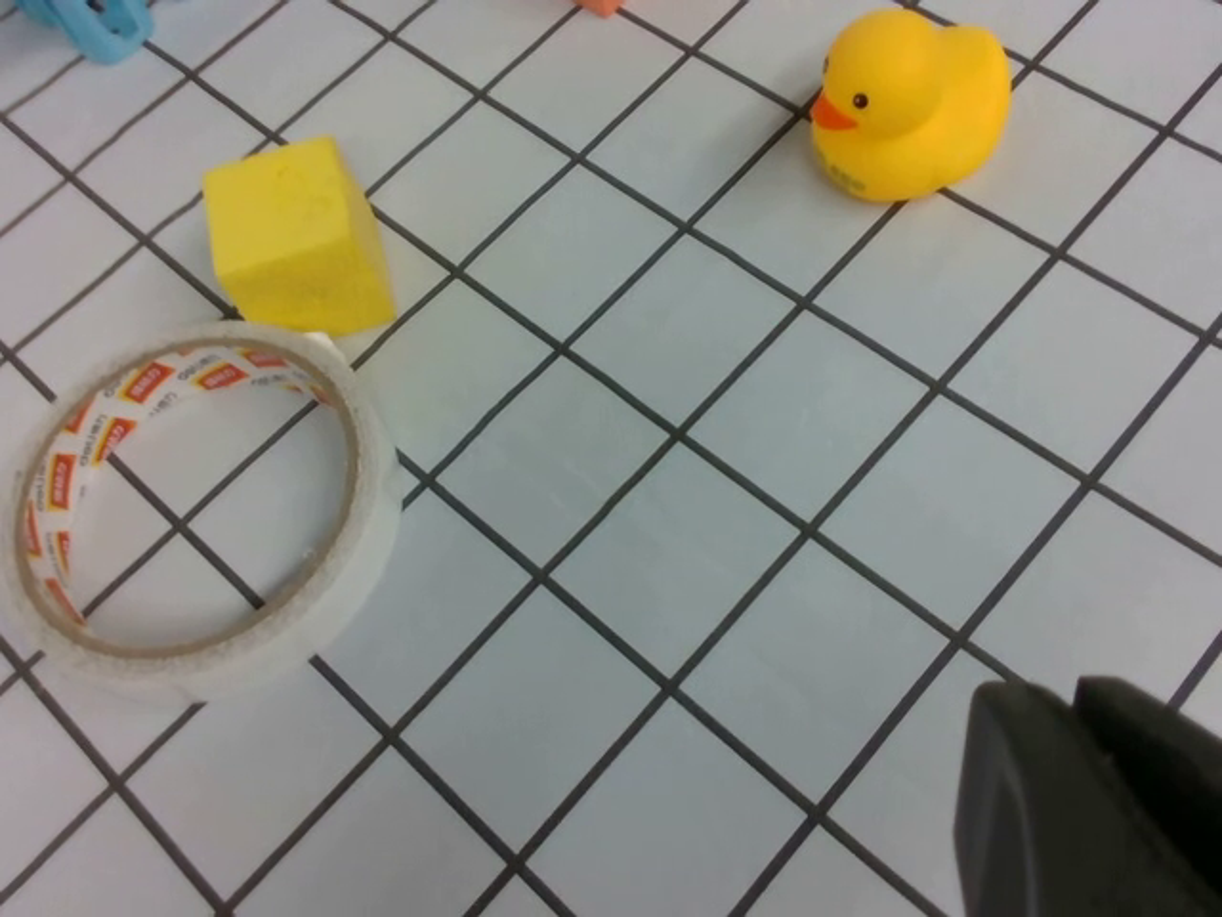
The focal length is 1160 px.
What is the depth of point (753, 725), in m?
0.240
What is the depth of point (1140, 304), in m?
0.273
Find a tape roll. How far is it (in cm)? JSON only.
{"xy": [226, 354], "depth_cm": 28.5}
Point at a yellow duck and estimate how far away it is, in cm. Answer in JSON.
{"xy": [909, 109], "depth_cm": 27.0}
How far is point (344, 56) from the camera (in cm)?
34.9
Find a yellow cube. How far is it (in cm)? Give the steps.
Position in the image: (298, 258)
Edges: (273, 152), (315, 328)
Apparent size = sqrt((315 - 273)^2 + (328 - 152)^2) = 181 px
Physical size: about 4.4 cm
Distance from the camera = focal length * physical size / apparent size = 1160 * 4.4 / 181 = 28.2 cm
